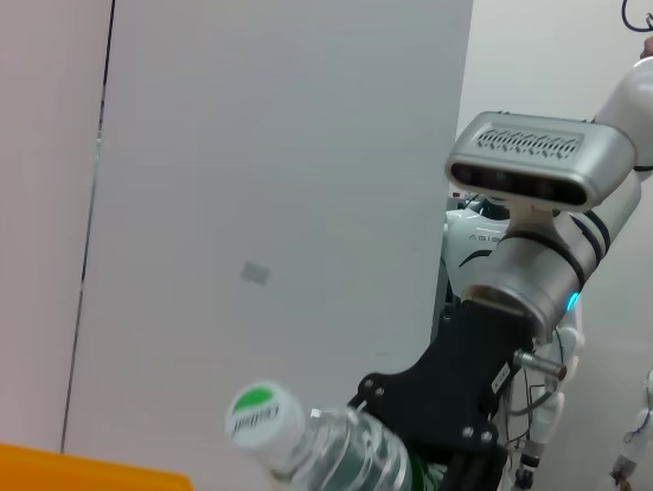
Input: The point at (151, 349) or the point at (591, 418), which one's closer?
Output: the point at (151, 349)
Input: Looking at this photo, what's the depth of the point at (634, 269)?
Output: approximately 105.0 in
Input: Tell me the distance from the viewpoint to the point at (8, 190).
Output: approximately 26.4 in
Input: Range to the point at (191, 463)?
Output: approximately 31.6 in
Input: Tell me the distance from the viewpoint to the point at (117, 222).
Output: approximately 32.0 in
